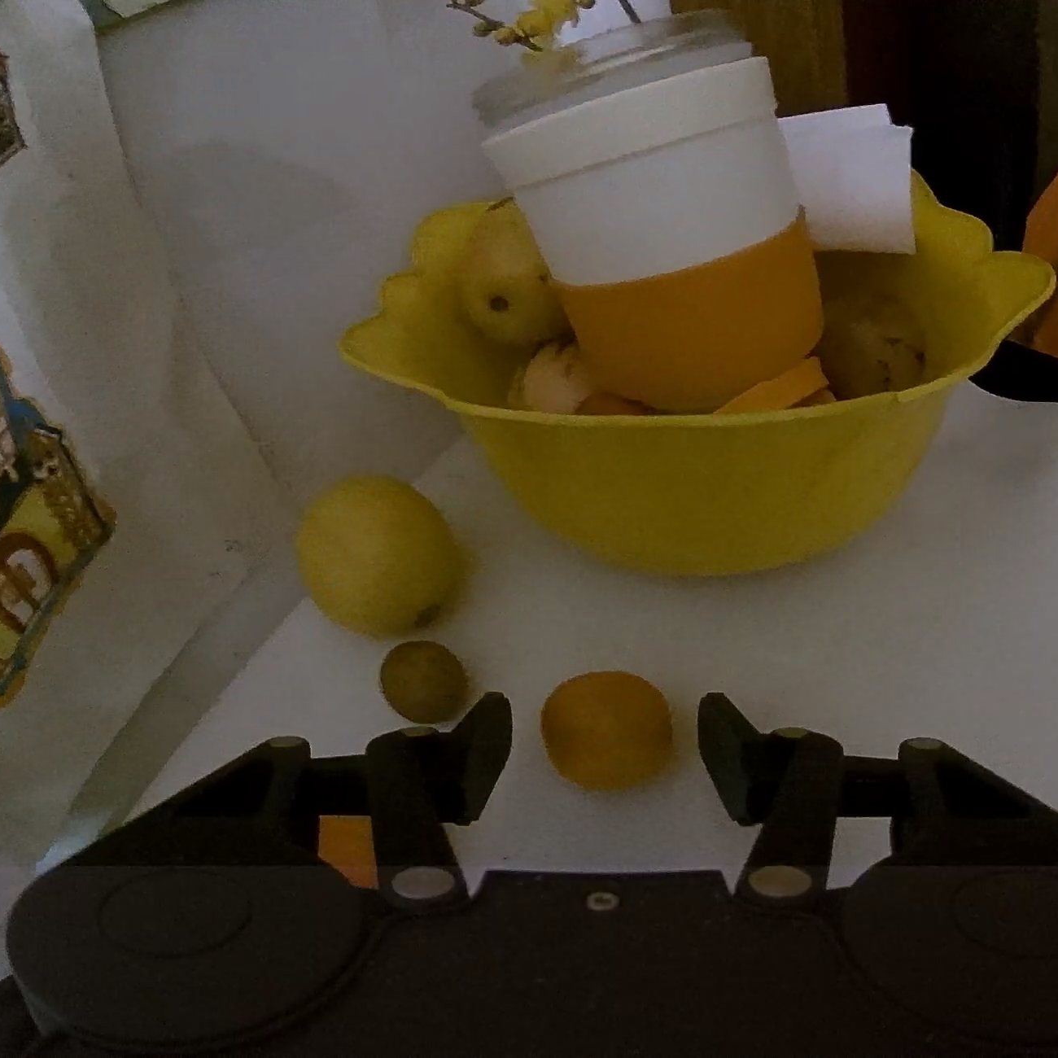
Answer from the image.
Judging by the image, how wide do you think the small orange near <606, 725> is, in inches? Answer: 1.4
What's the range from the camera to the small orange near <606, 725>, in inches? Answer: 6.0
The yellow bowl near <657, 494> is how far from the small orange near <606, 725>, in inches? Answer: 2.4
